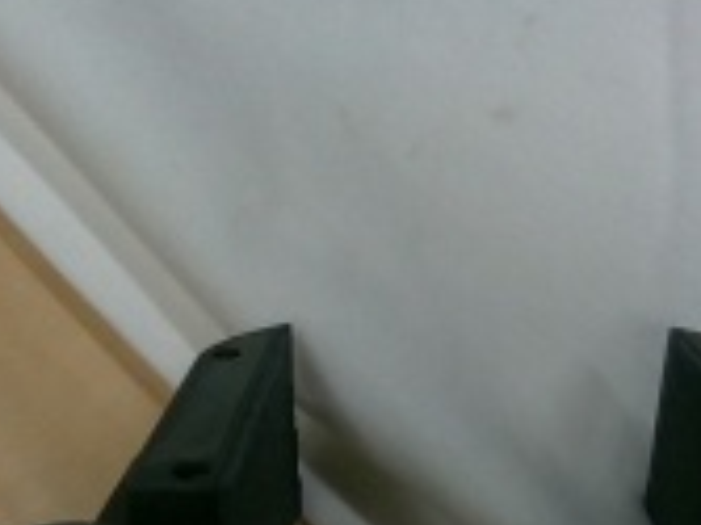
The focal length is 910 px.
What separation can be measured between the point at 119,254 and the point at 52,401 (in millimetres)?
23

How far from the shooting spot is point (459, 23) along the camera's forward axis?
0.457 feet

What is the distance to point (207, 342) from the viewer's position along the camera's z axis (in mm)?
105

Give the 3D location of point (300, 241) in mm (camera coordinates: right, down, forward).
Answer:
(-6, -2, 114)

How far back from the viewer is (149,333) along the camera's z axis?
0.12 m

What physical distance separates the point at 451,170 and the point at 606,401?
38 millimetres

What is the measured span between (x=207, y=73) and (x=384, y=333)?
0.06 metres

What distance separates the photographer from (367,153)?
0.401ft

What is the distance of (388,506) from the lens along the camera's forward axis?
0.10m

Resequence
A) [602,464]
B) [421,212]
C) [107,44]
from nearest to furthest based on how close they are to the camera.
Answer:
[602,464]
[421,212]
[107,44]

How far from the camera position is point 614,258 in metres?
0.11

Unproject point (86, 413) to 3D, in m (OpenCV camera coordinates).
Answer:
(-0.033, 0.019, 0.114)

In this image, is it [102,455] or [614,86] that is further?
[614,86]

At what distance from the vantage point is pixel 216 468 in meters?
0.07

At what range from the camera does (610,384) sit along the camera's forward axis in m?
0.10

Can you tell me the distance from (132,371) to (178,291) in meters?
0.01

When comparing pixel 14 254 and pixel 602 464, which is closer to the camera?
pixel 602 464

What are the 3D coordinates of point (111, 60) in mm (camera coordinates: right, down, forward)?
(-36, -30, 141)

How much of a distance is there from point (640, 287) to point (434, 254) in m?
0.03

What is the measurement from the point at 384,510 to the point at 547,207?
0.05 meters

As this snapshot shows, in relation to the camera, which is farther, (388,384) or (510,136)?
(510,136)

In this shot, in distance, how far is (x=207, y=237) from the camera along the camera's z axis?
11.4 centimetres

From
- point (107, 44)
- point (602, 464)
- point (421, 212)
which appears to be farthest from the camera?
point (107, 44)
